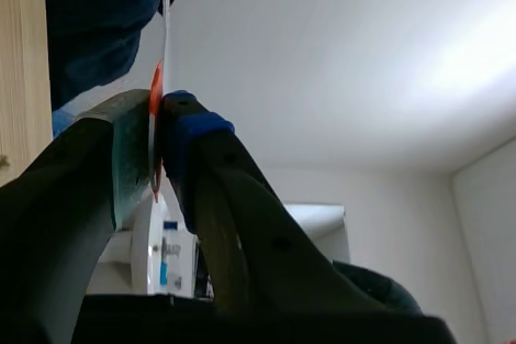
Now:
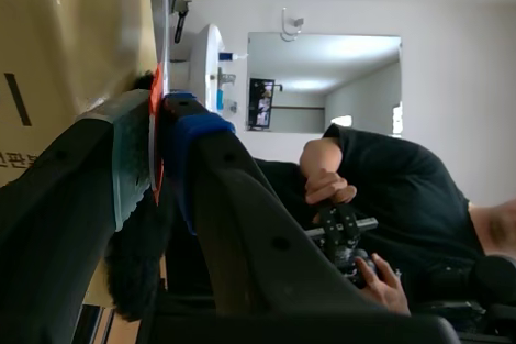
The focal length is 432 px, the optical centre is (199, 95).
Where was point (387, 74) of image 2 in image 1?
[331, 239]
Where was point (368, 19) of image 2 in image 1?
[311, 187]
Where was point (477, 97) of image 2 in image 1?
[425, 267]
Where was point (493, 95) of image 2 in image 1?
[440, 264]
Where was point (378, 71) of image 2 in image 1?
[326, 240]
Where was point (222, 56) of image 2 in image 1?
[167, 225]
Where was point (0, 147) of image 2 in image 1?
out of view
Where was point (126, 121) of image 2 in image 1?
on the gripper
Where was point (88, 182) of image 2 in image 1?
on the gripper
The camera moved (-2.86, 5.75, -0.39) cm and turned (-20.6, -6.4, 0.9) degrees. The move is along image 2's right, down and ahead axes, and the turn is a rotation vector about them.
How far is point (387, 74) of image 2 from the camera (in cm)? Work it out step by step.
Same point in image 1: (331, 239)
Lens distortion: small
Corrected for the turn = (331, 239) rotated by (20.6, 6.4, -0.9) degrees = (379, 79)
Parallax in x = 379 - 387 = -8 px, too small to triangulate
Estimated depth ~ 250.7 cm
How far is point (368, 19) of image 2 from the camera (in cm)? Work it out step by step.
Same point in image 1: (311, 187)
Lens distortion: small
Corrected for the turn = (311, 187) rotated by (20.6, 6.4, -0.9) degrees = (363, 28)
Parallax in y = 28 - 19 = 9 px, too small to triangulate
Estimated depth ~ 239.1 cm
